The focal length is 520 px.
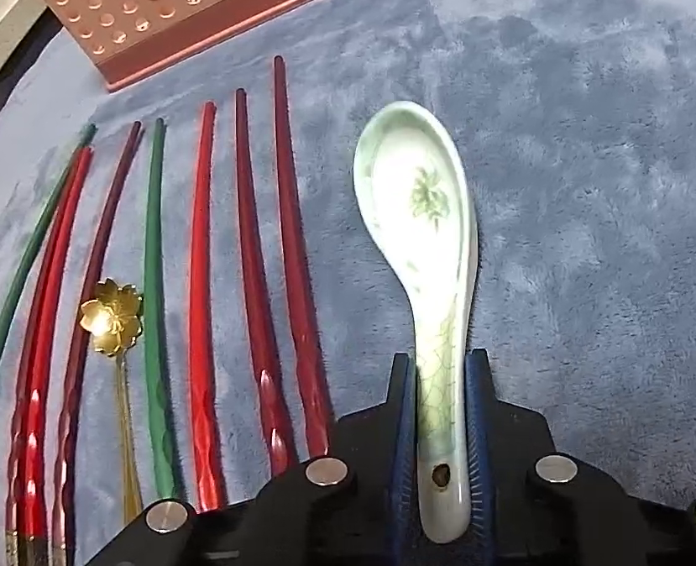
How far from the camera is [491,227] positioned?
0.143 meters

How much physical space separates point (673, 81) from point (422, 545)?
0.162 meters

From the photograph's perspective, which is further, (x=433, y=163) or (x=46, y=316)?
(x=46, y=316)

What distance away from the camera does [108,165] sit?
0.807ft

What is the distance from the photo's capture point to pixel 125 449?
159mm

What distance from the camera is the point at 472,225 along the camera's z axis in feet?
0.455

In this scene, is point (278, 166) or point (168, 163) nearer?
point (278, 166)

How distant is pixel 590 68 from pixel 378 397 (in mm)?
131

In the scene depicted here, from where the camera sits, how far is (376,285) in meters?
0.150

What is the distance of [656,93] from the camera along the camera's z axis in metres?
0.141

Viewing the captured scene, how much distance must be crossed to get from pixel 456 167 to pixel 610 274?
5.2 cm

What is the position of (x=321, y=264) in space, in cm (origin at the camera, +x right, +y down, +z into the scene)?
(-0.8, -0.6, 16.2)

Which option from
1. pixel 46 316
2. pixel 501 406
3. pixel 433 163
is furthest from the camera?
pixel 46 316

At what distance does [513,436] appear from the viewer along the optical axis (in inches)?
3.52

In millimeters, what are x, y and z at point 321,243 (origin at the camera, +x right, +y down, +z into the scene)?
(-8, -13, 165)

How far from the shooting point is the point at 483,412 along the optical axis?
0.318 feet

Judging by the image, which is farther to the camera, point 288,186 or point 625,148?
point 288,186

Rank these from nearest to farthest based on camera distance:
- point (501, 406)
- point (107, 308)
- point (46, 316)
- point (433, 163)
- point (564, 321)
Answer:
point (501, 406) → point (564, 321) → point (433, 163) → point (107, 308) → point (46, 316)

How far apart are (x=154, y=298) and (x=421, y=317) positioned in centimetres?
10.1

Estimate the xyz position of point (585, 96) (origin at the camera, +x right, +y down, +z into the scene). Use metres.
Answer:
(0.078, -0.062, 0.152)

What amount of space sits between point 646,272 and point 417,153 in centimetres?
7.4

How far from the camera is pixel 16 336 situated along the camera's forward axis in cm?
21.0

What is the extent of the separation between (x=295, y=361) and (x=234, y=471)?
37 mm
